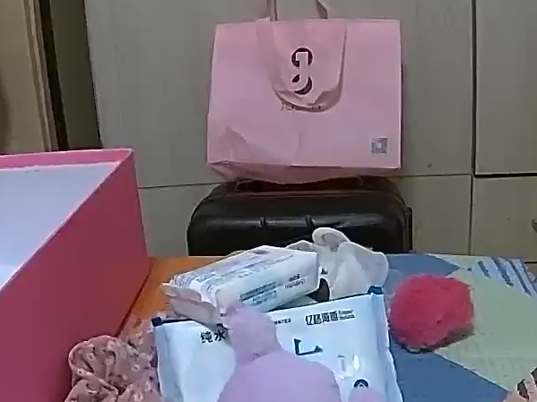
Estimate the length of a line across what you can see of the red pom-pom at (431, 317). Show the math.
Actual size ~ 5.2 cm
Edges: (431, 274), (431, 351)
Size in pixels = 351 - 274 = 77 px
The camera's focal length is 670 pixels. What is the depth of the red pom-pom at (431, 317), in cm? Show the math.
Distance from the camera = focal length * actual size / size in pixels = 670 * 5.2 / 77 = 45.2 cm
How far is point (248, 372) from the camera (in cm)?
30.6
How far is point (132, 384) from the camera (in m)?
0.364
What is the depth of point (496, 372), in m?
0.413
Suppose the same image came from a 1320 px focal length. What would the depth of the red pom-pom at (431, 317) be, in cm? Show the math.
Distance from the camera = focal length * actual size / size in pixels = 1320 * 5.2 / 77 = 89.1 cm
